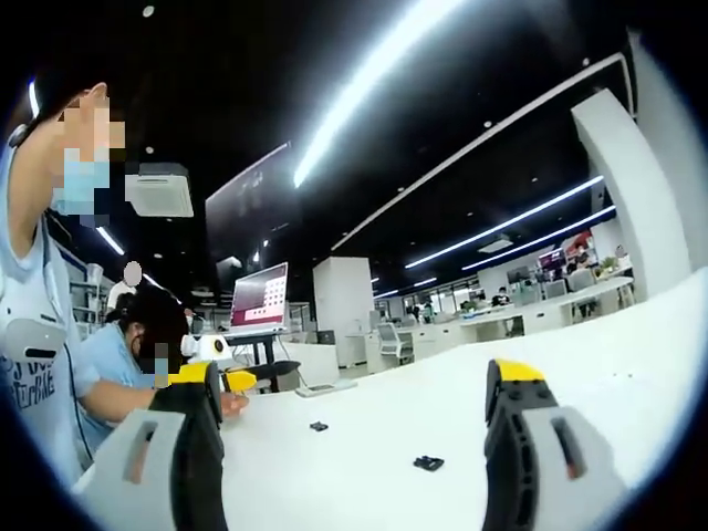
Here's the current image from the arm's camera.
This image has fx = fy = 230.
distance camera the surface at x=461, y=271
(A) 2.45m
(B) 1.23m
(C) 4.88m
(D) 9.73m
=> (C) 4.88m
distance camera the surface at x=329, y=371
(A) 1.09m
(B) 2.02m
=> (B) 2.02m
distance camera the surface at x=477, y=254
(A) 4.85m
(B) 2.44m
=> (A) 4.85m
